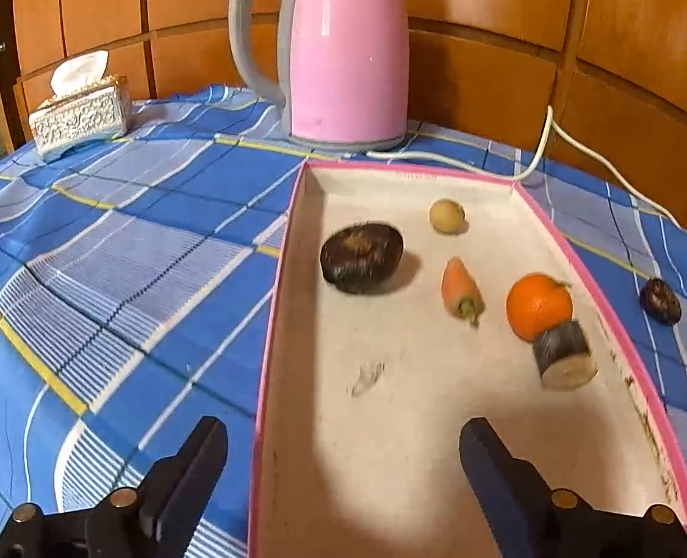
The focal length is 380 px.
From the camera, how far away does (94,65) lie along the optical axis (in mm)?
450

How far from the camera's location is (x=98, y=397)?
155mm

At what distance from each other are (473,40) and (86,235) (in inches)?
20.47

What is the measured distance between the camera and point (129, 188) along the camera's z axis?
346mm

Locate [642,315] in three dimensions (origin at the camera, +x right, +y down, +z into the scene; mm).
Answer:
(245, 22, 235)

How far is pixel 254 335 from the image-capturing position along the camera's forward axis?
7.66 inches

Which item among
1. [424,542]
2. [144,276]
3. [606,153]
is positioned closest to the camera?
[424,542]

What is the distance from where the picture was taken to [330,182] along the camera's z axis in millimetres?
305

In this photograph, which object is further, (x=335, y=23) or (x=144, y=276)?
(x=335, y=23)

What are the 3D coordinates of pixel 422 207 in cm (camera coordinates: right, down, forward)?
(6.5, -6.0, 30.3)

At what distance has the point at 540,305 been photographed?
0.177 meters

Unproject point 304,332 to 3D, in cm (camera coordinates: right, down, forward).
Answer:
(-2.1, 2.8, 19.4)

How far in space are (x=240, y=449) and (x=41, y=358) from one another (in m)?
0.145

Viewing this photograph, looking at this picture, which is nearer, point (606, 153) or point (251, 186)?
point (251, 186)

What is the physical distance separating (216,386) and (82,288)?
144 mm

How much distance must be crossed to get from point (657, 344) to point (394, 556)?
0.253 meters

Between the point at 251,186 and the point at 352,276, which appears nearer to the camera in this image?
the point at 352,276

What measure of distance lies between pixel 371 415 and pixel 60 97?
65.8 cm

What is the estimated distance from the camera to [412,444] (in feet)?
0.485

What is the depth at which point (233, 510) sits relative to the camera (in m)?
0.123

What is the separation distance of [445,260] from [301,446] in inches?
6.29

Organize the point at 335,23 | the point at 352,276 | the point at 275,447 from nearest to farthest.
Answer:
the point at 275,447 < the point at 352,276 < the point at 335,23

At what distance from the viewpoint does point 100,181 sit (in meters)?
0.371
